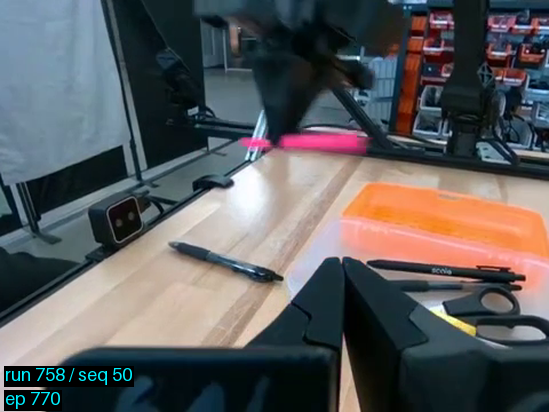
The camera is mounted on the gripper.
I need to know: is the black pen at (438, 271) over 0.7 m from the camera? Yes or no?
No.
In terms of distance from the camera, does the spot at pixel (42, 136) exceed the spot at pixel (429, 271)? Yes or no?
Yes.
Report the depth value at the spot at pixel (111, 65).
2.28 m.
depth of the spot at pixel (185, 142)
3.05 m.
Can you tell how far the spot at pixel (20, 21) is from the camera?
1.82 m.
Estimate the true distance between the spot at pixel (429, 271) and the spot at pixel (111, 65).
2.40 m.
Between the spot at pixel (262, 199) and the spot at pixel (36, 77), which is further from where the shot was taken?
The spot at pixel (36, 77).
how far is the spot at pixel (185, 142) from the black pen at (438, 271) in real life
2.90 m.
